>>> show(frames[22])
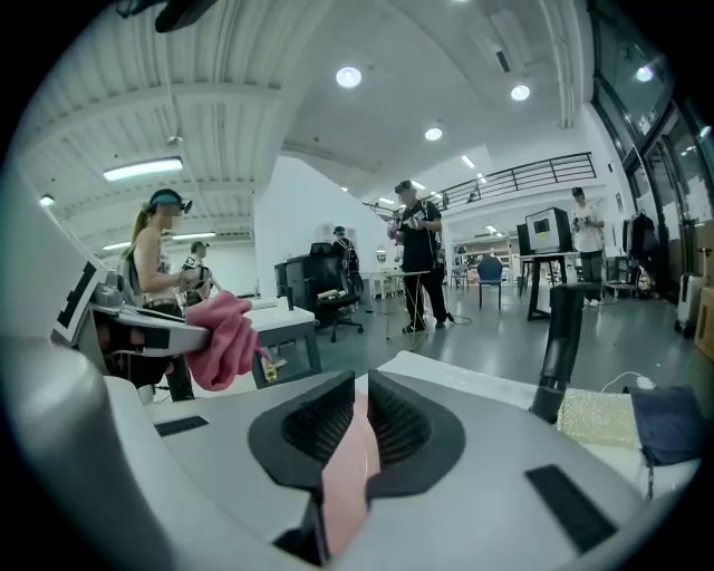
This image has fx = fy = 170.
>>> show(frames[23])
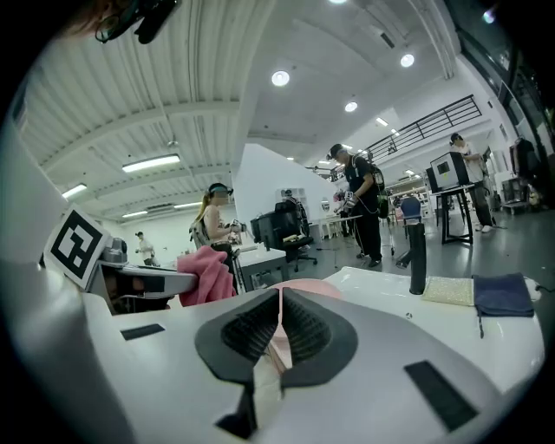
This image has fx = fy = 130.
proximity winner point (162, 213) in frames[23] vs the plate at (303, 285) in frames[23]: the plate at (303, 285) in frames[23]
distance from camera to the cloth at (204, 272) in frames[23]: 0.6 ft
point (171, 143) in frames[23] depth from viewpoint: 4.9 ft
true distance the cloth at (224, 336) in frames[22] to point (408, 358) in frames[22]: 1.2 ft
